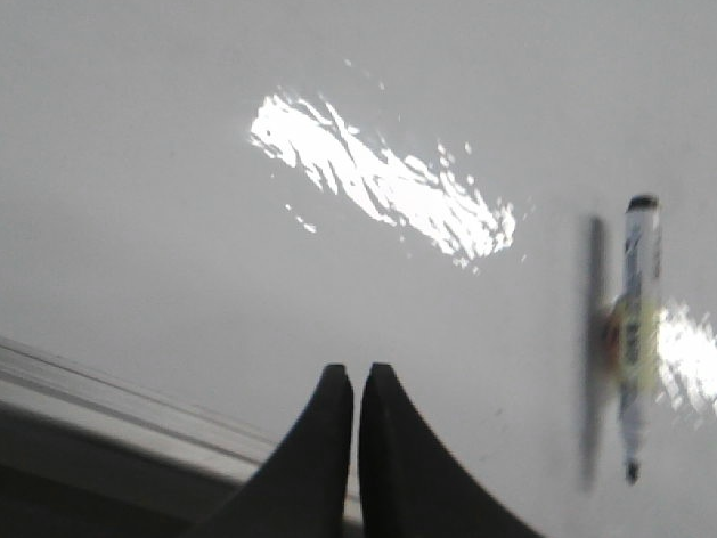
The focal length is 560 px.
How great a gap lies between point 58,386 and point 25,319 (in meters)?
0.023

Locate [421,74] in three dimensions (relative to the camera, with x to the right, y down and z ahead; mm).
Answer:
(28, -85, 244)

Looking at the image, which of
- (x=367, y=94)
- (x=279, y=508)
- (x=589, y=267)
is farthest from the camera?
(x=589, y=267)

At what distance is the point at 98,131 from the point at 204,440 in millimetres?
110

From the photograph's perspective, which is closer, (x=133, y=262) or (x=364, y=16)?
(x=133, y=262)

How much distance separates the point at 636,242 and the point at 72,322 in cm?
24.4

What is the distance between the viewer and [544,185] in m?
0.271

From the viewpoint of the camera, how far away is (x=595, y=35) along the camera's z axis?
0.294 meters

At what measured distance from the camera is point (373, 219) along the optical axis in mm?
230

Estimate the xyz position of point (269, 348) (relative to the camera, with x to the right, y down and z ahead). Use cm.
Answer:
(-3.2, 2.9, 20.7)

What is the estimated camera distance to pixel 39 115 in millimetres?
181

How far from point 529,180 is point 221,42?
0.498 feet

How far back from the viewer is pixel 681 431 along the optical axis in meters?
0.299

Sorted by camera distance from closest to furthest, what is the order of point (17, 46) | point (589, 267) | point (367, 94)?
point (17, 46), point (367, 94), point (589, 267)

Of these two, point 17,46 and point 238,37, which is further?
point 238,37

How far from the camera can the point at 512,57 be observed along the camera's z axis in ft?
0.877

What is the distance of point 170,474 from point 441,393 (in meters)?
0.109

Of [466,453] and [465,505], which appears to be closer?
[465,505]

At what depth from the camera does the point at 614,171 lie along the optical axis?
0.294 metres

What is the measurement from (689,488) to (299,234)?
0.247 meters

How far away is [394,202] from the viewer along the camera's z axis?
23.5cm

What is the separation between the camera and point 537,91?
27.3 cm

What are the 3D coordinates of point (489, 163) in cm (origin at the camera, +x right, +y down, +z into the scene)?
(6.1, -4.9, 25.8)
